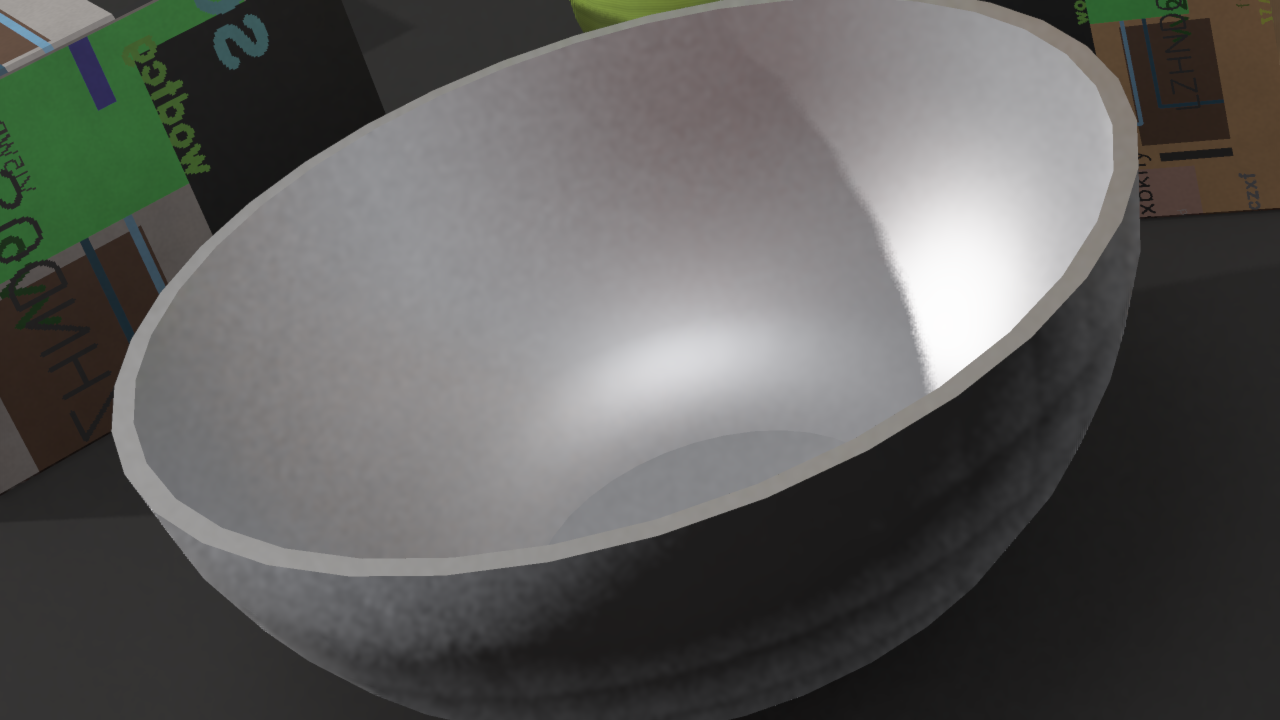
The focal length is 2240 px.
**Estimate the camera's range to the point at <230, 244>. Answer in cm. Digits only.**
32.9

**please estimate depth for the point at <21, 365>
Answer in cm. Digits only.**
39.5

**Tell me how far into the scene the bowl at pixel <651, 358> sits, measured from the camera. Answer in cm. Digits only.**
35.4

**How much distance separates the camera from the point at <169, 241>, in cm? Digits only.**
40.3

